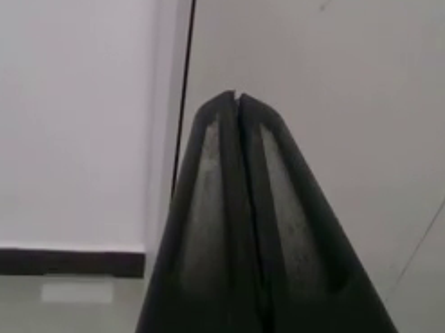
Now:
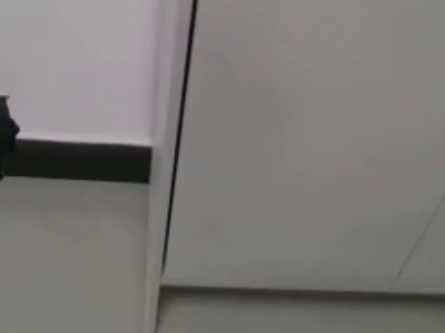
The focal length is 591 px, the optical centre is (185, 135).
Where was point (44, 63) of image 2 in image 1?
[53, 199]
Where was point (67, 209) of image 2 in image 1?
[72, 303]
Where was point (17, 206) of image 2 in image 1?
[31, 301]
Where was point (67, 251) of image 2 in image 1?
out of view
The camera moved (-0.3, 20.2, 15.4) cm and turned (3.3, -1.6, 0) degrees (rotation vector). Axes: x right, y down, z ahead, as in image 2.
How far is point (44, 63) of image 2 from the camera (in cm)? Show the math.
Match in image 1: (53, 199)
Lens distortion: small
Corrected for the turn = (53, 199) rotated by (-3.3, 1.6, 0) degrees = (69, 233)
Parallax in y = 233 - 63 = 170 px
Pixels from centre = 233 - 135 = 98 px
Depth = (focal length · move down - pixels from centre · move ahead) / parallax = (591 · 20.2 - 98 · 15.4) / 170 = (11938.2 - 1509.2) / 170 = 10429 / 170 = 61.3 cm
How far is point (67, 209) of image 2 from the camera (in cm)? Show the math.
Match in image 1: (72, 303)
Lens distortion: small
Corrected for the turn = (72, 303) rotated by (-3.3, 1.6, 0) degrees = (87, 340)
Parallax in y = 340 - 209 = 131 px
Pixels from centre = 340 - 135 = 205 px
Depth = (focal length · move down - pixels from centre · move ahead) / parallax = (591 · 20.2 - 205 · 15.4) / 131 = (11938.2 - 3157) / 131 = 8781.2 / 131 = 67.0 cm
